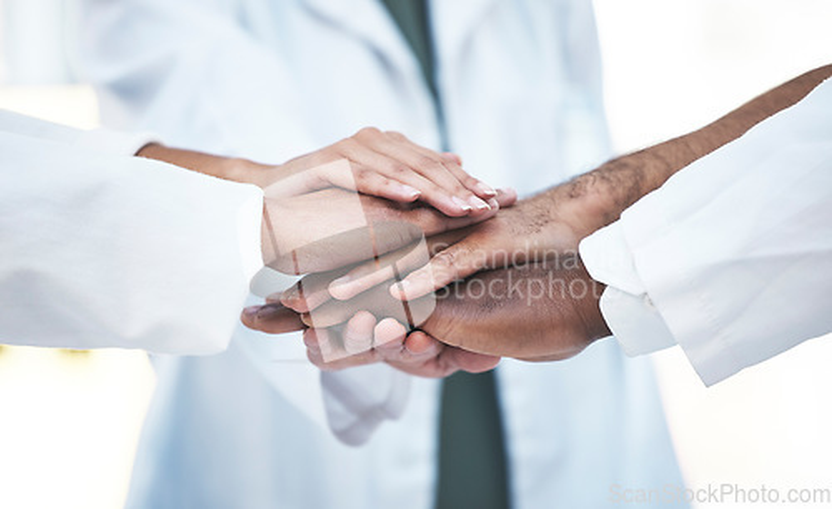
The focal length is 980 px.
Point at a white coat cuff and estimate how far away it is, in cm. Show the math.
Position in the image: (624, 293)
Opposite edges: (596, 232), (651, 351)
Size in pixels = √((651 - 596)² + (351 - 232)²) = 131 px
Real size ≈ 9.5 cm
Distance from the camera = focal length · real size / size in pixels = 980 · 9.5 / 131 = 71.1 cm
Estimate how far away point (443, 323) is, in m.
0.777
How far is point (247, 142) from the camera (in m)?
0.911
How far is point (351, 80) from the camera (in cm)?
97.0
